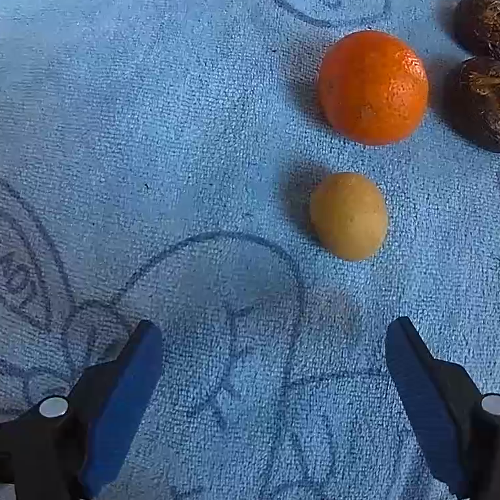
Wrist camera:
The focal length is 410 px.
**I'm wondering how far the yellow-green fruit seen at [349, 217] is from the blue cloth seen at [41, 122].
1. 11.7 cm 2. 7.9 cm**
1

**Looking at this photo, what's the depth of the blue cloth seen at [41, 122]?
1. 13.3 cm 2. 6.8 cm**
1

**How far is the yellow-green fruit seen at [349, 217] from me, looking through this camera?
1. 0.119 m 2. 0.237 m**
1

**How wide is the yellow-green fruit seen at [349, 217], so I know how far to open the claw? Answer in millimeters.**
23 mm

